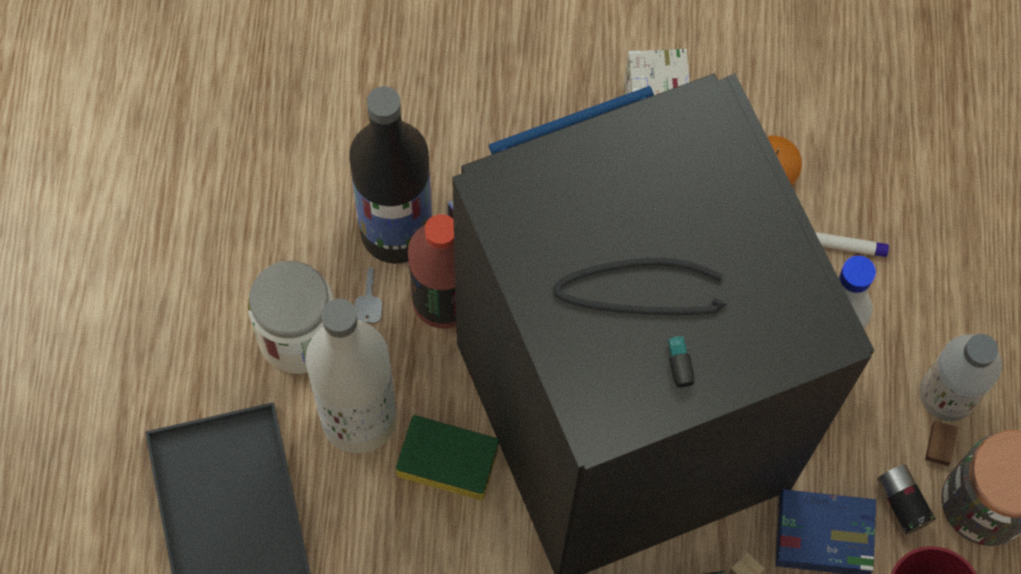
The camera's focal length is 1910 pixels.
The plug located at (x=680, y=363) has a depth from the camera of 149 cm.
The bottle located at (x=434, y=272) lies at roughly 182 cm from the camera.
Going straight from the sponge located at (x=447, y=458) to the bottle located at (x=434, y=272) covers 19 cm.
